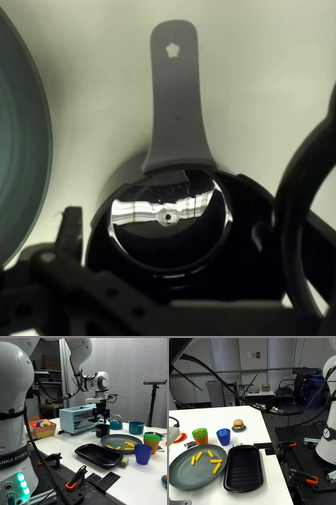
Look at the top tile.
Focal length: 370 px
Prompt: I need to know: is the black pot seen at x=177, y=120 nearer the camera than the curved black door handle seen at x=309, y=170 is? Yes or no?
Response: no

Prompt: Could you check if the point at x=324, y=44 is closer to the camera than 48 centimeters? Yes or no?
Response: yes

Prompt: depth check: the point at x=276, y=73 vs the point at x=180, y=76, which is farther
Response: point at x=276, y=73

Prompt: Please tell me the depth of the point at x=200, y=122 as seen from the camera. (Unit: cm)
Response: 20.0

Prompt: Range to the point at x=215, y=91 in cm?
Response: 27.2

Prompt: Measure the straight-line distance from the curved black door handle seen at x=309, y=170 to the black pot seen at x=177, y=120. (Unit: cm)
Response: 7.0

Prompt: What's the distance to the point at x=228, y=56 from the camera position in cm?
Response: 26.8

